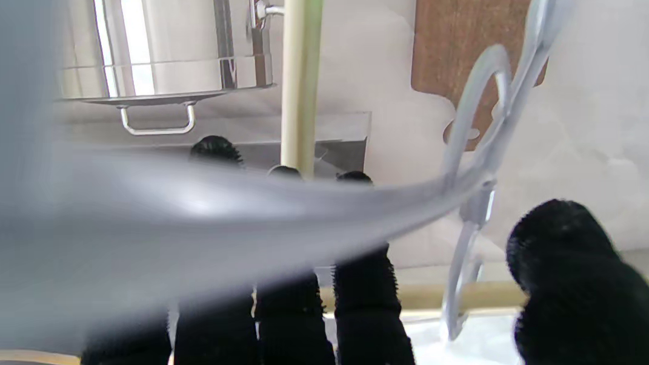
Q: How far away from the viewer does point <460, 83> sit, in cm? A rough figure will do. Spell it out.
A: thirty-nine centimetres
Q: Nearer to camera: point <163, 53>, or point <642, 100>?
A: point <163, 53>
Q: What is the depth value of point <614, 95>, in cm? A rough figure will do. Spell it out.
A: forty-one centimetres
